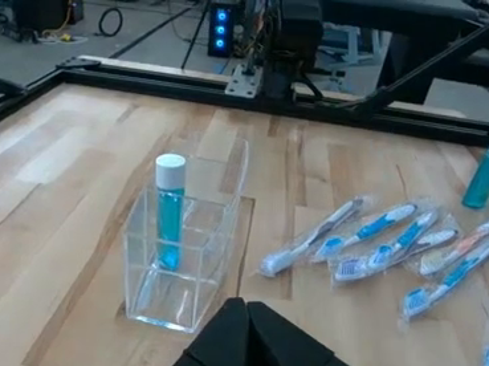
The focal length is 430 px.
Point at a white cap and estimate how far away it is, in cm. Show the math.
Location: (168, 161)
Endpoints: (170, 154), (170, 188)
Apparent span = 188 - 154 = 34 px
Actual span ≈ 2.5 cm
Distance from the camera = focal length × actual span / apparent span = 430 × 2.5 / 34 = 31.6 cm
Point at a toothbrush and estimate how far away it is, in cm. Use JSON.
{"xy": [419, 299], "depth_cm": 33.9}
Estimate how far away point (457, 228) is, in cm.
42.6
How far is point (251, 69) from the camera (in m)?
0.69
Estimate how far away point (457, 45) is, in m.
0.57
